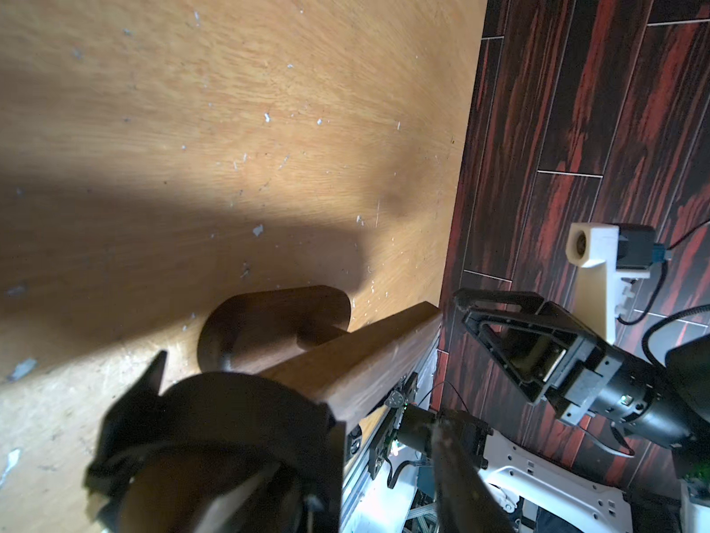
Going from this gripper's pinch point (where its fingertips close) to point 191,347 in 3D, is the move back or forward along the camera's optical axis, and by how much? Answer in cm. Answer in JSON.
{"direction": "forward", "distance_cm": 6.1}

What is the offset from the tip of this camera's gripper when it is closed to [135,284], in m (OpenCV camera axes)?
(-0.095, -0.045, 0.032)

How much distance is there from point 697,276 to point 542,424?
0.427 metres

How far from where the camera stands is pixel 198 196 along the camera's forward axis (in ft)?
0.468

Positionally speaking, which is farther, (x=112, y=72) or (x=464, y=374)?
(x=464, y=374)

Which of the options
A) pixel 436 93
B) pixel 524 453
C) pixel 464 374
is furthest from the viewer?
pixel 464 374

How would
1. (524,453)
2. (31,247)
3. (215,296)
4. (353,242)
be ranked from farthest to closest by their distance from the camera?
(524,453), (353,242), (215,296), (31,247)

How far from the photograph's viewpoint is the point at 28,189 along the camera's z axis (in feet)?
0.316

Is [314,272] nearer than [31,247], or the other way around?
[31,247]

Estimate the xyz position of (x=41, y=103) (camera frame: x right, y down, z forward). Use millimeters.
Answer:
(-94, -46, 95)

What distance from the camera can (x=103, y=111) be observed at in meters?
0.108

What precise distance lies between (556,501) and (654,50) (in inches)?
27.03

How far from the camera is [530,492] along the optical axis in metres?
0.410

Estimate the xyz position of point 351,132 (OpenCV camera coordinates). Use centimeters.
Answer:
(-0.2, -10.1, 24.2)

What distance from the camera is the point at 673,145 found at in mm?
487

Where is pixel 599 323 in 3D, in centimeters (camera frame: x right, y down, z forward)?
(19.5, 4.2, 22.7)

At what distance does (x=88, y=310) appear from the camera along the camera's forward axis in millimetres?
115

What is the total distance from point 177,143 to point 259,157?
4.5 centimetres

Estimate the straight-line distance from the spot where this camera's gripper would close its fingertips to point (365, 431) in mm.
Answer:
377

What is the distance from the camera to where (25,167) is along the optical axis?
9.5cm

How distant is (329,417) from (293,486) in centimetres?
2.0

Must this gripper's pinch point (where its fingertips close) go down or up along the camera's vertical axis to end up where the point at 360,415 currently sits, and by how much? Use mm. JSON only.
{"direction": "down", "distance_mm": 24}

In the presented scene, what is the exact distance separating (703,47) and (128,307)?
2.633 ft

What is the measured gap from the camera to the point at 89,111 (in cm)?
10.4

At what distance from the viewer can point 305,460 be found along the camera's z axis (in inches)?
2.78

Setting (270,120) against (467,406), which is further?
(467,406)

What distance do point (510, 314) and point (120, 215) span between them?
26.2 centimetres
